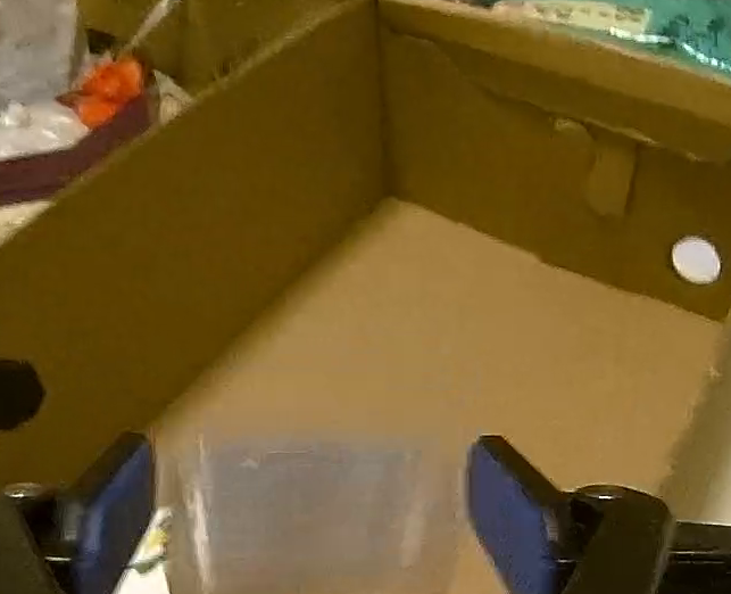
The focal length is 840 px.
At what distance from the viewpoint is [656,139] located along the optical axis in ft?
1.157

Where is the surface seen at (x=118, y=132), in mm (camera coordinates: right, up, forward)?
(-301, 200, 1000)

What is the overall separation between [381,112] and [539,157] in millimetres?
92

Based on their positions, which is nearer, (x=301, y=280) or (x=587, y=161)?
(x=587, y=161)

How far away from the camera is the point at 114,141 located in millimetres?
995

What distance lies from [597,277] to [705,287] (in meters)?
0.057

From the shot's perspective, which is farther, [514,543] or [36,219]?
[36,219]

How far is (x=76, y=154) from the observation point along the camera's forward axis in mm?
962

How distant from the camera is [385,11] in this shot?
1.305 ft

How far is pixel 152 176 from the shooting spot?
319mm

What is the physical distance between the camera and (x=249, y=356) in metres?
0.401

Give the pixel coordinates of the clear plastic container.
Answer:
[306,553]

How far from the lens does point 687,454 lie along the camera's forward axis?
0.350 metres

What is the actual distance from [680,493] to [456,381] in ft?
0.371

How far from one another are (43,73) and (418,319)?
2.721ft

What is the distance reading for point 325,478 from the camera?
0.418ft

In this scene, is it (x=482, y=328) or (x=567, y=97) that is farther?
(x=482, y=328)

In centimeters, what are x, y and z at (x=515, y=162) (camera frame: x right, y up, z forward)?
(7.4, 6.5, 41.1)
